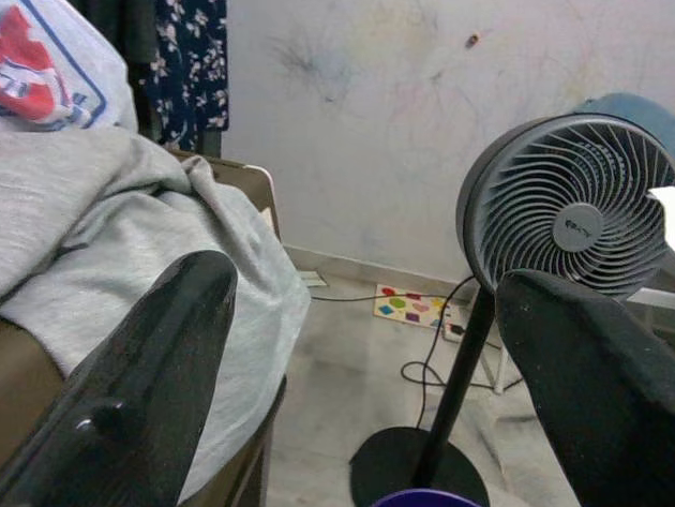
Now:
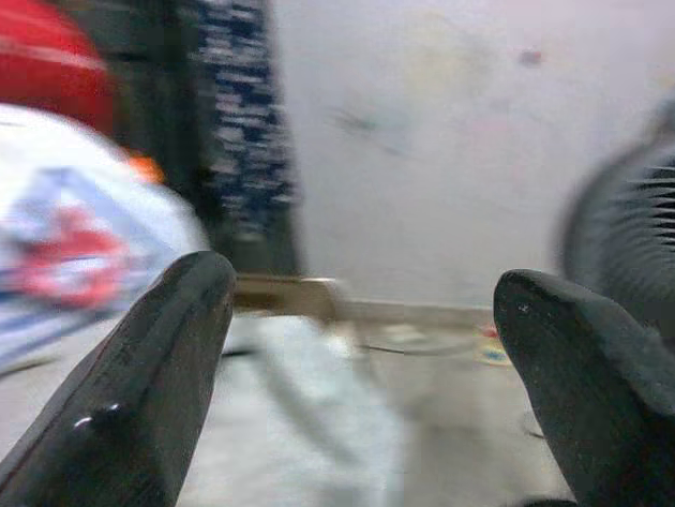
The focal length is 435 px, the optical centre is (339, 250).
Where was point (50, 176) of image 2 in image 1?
out of view
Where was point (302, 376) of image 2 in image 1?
[241, 224]
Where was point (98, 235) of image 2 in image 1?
[40, 52]
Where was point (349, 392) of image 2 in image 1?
[277, 257]
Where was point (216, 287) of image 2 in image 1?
on the gripper
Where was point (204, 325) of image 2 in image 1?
on the gripper
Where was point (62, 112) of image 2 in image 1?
out of view
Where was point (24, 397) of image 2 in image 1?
out of view
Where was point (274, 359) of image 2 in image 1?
[218, 203]
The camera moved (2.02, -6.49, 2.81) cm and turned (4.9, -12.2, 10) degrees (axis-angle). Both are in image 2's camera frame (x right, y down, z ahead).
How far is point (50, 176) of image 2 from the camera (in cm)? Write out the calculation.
Match in image 1: out of view, so can't triangulate
Depth by eye ≈ 30.6 cm
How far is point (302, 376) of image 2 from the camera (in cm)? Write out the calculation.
Match in image 1: (241, 224)
Lens distortion: small
Corrected for the turn = (241, 224) rotated by (-4.9, 12.2, -10) degrees = (335, 270)
Parallax in y = 270 - 376 = -106 px
Pixels from centre = 270 - 250 = 20 px
Depth = (focal length · move down - pixels from centre · move ahead) / parallax = (435 · (-6.49) - 20 · 2.81) / (-106) = (-2823.15 - 56.2) / (-106) = -2879.35 / (-106) = 27.2 cm
